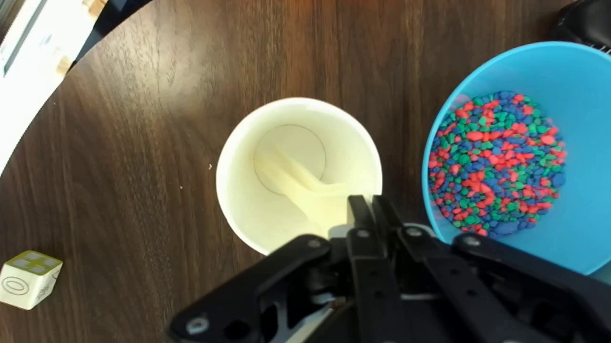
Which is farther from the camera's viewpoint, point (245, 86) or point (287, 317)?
point (245, 86)

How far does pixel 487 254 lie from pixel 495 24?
26.5 cm

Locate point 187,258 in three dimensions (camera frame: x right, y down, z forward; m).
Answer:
(-0.106, 0.075, 0.308)

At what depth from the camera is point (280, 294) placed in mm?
101

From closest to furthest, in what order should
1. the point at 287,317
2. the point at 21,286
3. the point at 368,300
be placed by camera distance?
the point at 368,300
the point at 287,317
the point at 21,286

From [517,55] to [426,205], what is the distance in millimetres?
119

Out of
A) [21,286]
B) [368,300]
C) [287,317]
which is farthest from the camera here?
[21,286]

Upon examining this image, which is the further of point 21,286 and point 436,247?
point 21,286

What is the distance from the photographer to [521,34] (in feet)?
1.00

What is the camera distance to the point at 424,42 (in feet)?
0.98

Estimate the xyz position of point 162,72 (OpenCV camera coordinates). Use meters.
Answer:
(-0.118, -0.082, 0.283)

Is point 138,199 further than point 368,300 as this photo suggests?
Yes

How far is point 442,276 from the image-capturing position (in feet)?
0.31

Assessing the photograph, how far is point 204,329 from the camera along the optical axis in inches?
3.24

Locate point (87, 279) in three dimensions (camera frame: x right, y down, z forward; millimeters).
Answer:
(-191, 92, 303)

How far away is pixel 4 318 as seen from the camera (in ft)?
0.99

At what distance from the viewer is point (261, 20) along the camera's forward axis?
0.930 feet

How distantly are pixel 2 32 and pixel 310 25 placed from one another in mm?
442

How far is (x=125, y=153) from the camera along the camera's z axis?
0.29 metres

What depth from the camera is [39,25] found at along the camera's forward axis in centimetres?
47.3

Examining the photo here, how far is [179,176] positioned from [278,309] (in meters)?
0.22

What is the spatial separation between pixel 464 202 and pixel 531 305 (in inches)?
8.60

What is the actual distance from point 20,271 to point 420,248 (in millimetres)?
303
